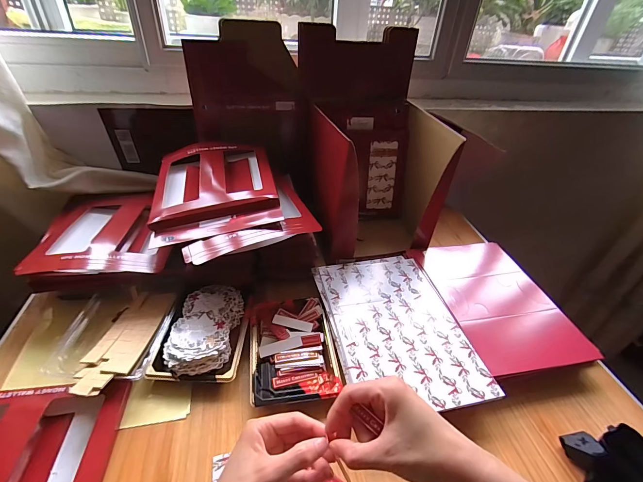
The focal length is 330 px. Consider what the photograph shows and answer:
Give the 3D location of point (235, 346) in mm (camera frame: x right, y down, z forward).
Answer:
(-118, 146, 453)

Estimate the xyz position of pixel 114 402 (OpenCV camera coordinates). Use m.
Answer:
(-0.241, 0.188, 0.385)

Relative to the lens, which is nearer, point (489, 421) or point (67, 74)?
point (489, 421)

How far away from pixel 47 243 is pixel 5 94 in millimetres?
269

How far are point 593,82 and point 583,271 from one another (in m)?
0.703

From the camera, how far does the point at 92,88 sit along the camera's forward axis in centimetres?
67.1

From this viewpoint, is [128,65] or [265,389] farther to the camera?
[128,65]

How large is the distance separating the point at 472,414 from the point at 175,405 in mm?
369

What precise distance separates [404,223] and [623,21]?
125.3cm

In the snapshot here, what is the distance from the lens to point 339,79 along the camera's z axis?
0.646 meters

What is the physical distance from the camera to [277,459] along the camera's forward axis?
0.937 feet

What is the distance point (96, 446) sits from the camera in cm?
35.2

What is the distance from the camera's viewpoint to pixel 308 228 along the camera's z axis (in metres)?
0.515

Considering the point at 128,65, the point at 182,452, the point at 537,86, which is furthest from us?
the point at 537,86

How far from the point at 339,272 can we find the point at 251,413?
0.829 ft

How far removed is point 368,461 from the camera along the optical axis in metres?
0.280

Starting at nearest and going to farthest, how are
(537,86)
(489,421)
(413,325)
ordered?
(489,421)
(413,325)
(537,86)

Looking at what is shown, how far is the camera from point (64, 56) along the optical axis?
2.060ft

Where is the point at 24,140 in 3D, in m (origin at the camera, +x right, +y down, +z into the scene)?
(-0.515, -0.174, 0.572)

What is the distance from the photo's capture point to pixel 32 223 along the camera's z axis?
638 millimetres

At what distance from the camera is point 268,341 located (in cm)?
47.3

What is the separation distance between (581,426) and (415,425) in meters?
0.283

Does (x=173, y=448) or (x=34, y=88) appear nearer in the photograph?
(x=173, y=448)
